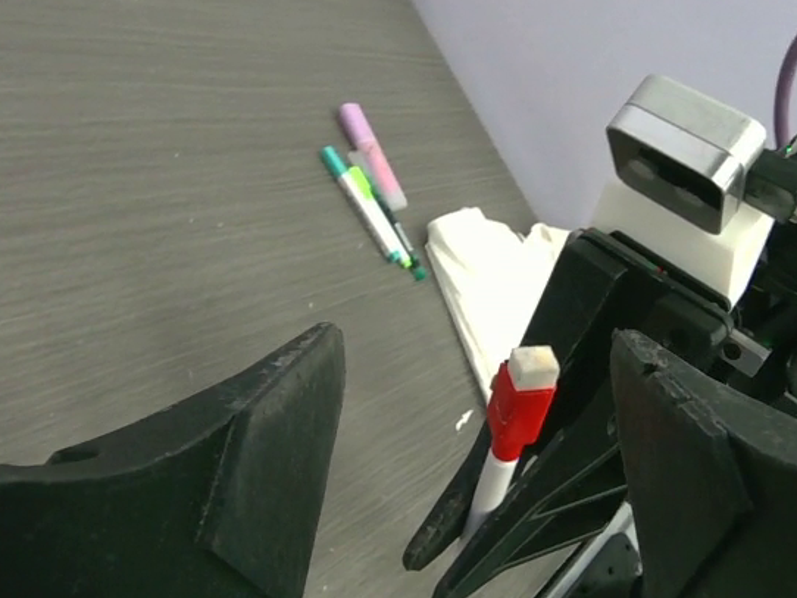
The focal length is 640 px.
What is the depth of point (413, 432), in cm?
51.0
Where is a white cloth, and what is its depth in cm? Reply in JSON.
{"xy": [493, 263], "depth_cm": 63.4}
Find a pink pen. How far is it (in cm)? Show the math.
Pixel: (355, 122)
Opposite edges: (344, 103), (399, 209)
Apparent size = sqrt((399 - 344)^2 + (209 - 103)^2) = 119 px
Physical size ≈ 11.9 cm
Depth = focal length * physical size / apparent size = 640 * 11.9 / 119 = 64.0 cm
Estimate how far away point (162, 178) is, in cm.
46.4
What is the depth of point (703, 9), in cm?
67.1
